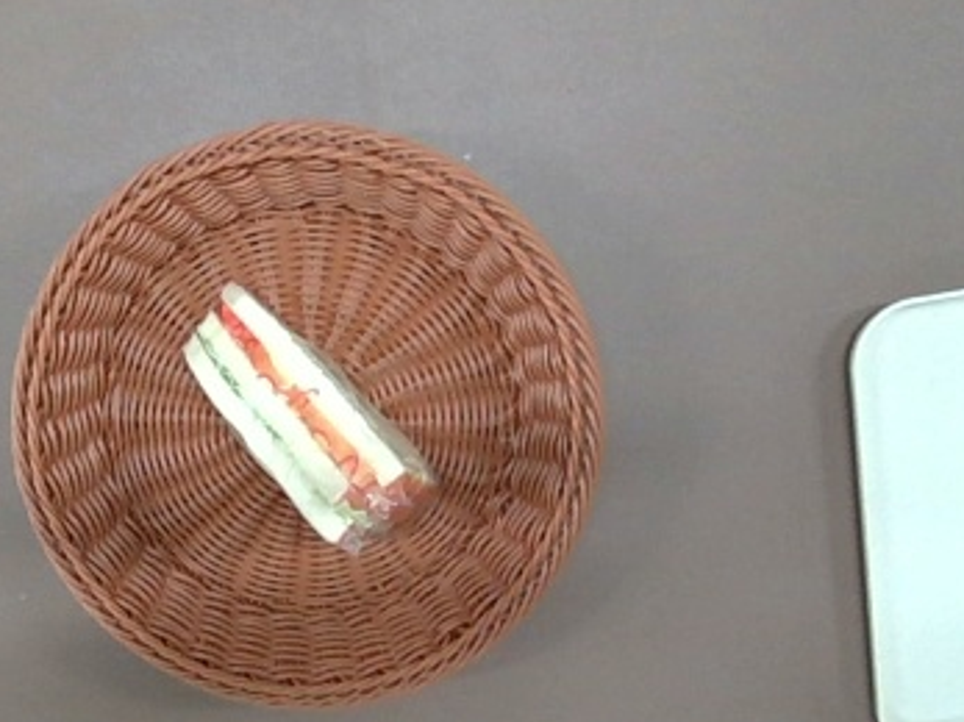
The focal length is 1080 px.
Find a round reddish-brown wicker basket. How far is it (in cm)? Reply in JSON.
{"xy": [379, 248], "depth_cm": 55.6}
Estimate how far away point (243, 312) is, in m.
0.530
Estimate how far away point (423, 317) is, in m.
0.562
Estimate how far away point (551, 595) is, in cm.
60.8
